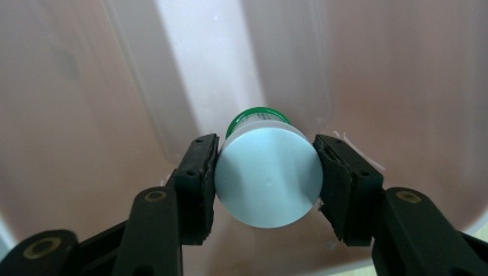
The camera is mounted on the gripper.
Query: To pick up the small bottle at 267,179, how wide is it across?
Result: roughly 3.8 centimetres
